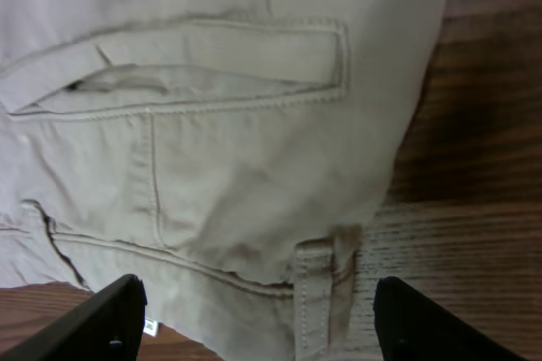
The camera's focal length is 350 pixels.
What forward distance along the gripper's axis separates the fingertips from the white label, in centimeters? Tell me briefly.
About 5.8 cm along the axis.
In the left-right direction, how far is the white label from the fingers, in centimeters? Answer in a sentence.
My estimate is 5.6 cm left.
In the gripper's frame of reference, is the white label up or down from the jaws' axis, and how much, in centimeters? Tell me briefly.
8.0 cm down in the tool frame.
